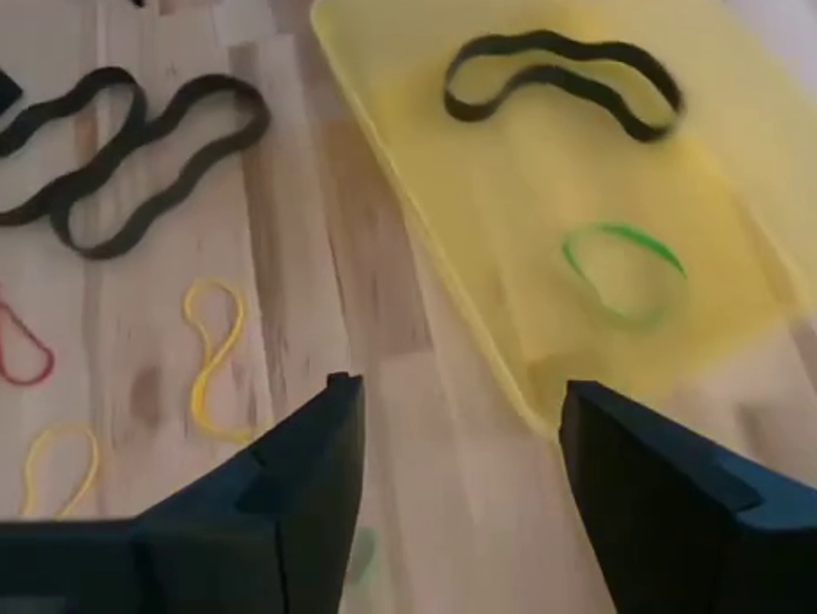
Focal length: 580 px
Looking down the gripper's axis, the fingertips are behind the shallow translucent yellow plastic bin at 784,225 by 201 mm.
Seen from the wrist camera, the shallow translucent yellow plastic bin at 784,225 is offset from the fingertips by 184 mm to the right.
